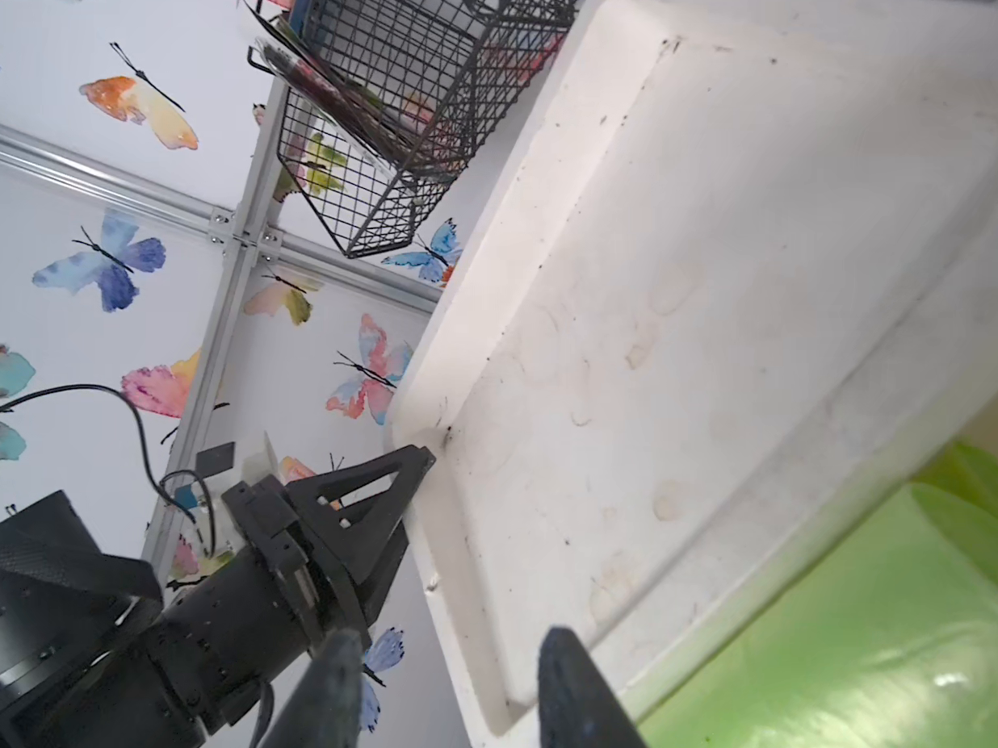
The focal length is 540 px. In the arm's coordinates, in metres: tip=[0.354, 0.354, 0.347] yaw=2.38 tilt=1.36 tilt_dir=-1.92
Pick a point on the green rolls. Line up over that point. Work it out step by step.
Green rolls: at (912, 670)
Going straight down, the gripper lands at: (793, 704)
Gap right in the image ≈ 0.027 m
Gap up in the image ≈ 0.004 m
Image right, in the arm's axes = (cos(yaw), sin(yaw)) = (cos(2.38), sin(2.38)) = (-0.724, 0.690)
Image up, in the arm's axes = (-sin(yaw), cos(yaw)) = (-0.690, -0.724)
Move = gap right * image right + gap up * image up = 0.027 * (-0.724, 0.690) + 0.004 * (-0.690, -0.724) = (-0.022, 0.016) m
Goal = tip + move = (0.354, 0.354) + (-0.022, 0.016) = (0.332, 0.370) m
Distance to move = sqrt((-0.022)^2 + 0.016^2) = 0.027 m
Already lined up (within 0.02 m)? 0.027 >= 0.02, so no
